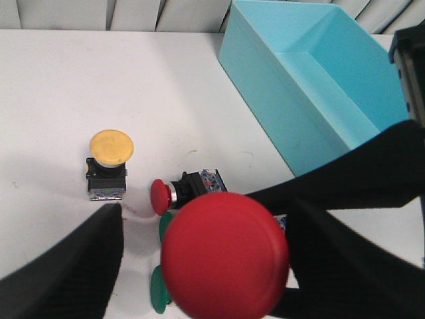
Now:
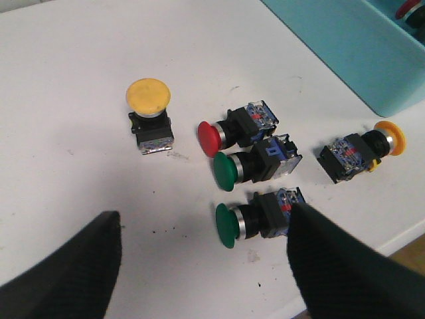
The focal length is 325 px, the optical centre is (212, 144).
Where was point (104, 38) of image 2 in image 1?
[78, 79]
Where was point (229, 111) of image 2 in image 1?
[184, 173]
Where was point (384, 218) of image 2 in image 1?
hidden
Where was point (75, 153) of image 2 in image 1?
[19, 187]
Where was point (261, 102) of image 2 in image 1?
[215, 170]
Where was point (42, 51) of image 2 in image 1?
[11, 78]
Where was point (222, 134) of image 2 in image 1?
[174, 194]
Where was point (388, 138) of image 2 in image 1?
hidden
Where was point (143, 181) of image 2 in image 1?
hidden
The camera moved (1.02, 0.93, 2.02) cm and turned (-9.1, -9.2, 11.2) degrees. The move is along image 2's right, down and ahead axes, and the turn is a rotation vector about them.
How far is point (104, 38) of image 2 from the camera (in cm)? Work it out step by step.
In image 1: (78, 79)
Lens distortion: small
With the camera's turn undone = (78, 79) rotated by (9.1, 9.2, -11.2) degrees = (117, 51)
Shift in x = 117 - 104 = 13 px
Pixels from centre = 117 - 212 = -95 px
Depth = (focal length × move right - pixels from centre × move ahead) / shift = (325 × 1.02 - (-95) × 2.02) / 13 = (331.5 - (-191.9)) / 13 = 523.4 / 13 = 40.3 cm
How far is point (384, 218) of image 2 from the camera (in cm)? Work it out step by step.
In image 1: hidden, so can't triangulate
Estimated depth ≈ 31.3 cm
